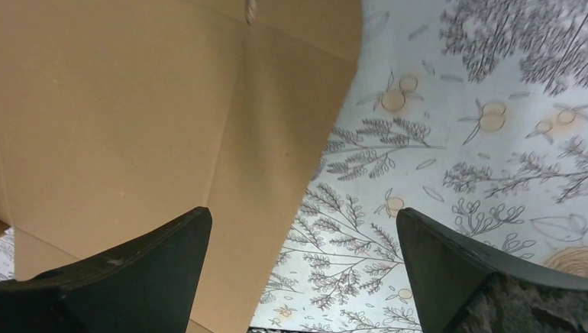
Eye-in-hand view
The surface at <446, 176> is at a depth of 173 mm.
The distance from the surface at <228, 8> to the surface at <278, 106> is 55 mm.
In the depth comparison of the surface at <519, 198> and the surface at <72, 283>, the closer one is the surface at <72, 283>.
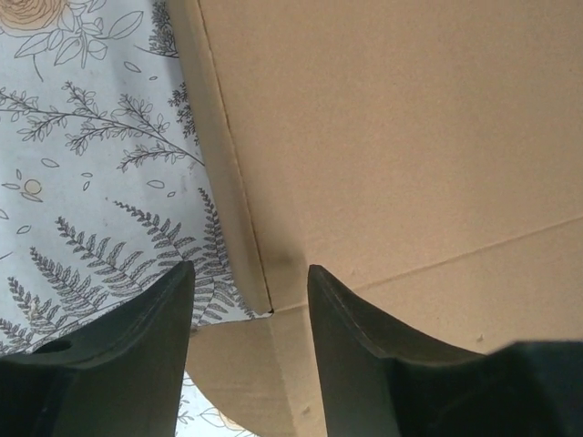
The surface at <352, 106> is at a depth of 161 mm.
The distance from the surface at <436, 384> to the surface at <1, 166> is 207 mm.
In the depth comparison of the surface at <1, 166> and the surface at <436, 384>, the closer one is the surface at <436, 384>.
